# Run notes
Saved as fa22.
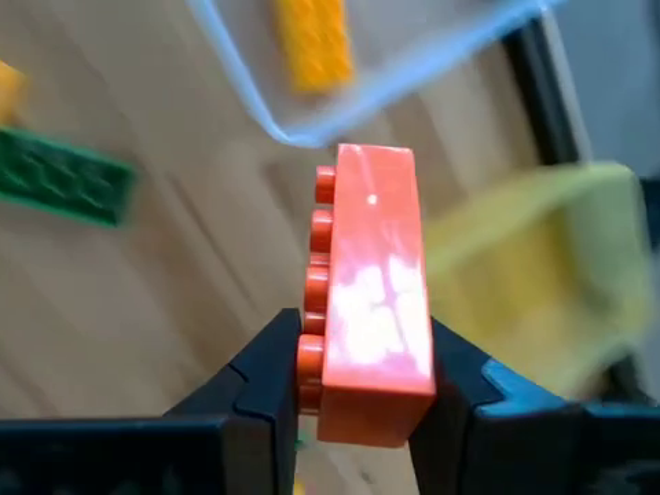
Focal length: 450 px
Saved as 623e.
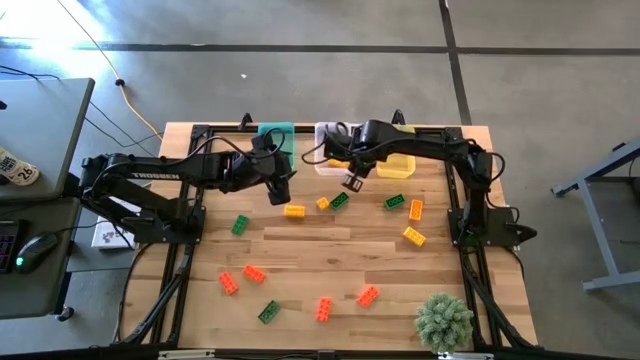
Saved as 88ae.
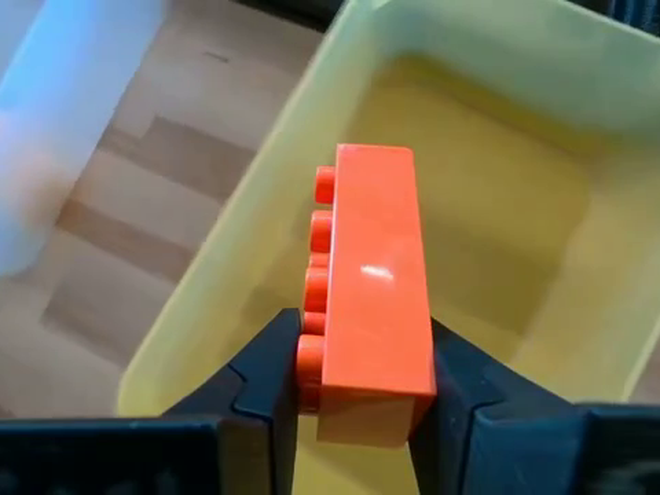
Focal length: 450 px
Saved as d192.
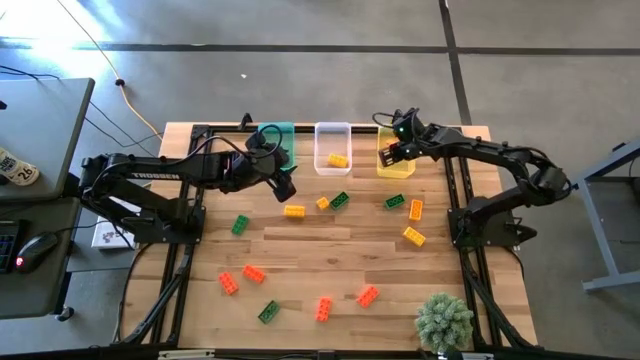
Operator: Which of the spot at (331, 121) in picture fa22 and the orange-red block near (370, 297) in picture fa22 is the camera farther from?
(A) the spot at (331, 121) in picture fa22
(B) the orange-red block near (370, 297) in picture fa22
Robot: A
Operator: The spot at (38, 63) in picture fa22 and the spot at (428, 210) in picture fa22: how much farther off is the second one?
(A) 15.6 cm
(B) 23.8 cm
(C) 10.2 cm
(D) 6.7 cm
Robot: C
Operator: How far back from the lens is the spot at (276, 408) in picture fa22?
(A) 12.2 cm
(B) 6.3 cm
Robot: B
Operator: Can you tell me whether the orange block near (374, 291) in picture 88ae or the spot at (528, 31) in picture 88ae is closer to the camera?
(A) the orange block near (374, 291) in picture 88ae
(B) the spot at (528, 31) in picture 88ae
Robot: A
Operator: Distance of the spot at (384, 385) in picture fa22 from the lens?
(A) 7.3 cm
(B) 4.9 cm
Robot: A
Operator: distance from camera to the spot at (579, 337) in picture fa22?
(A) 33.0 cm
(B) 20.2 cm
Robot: A
